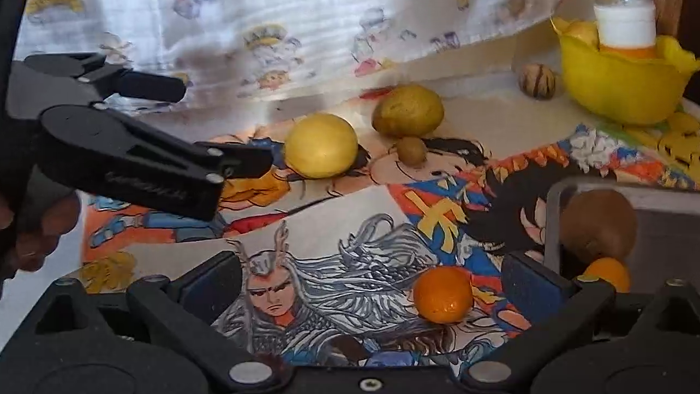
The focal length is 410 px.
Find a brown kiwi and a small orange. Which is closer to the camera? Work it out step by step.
Brown kiwi: at (598, 225), depth ≈ 23.3 cm
Small orange: at (443, 295), depth ≈ 21.0 cm
Compare the depths: 21.0 < 23.3
Answer: small orange
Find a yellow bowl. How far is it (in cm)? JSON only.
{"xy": [623, 85], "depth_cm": 39.5}
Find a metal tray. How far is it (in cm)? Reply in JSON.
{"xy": [694, 233], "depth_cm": 25.3}
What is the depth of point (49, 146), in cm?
11.9
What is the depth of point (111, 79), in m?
0.214
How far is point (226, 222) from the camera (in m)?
0.295
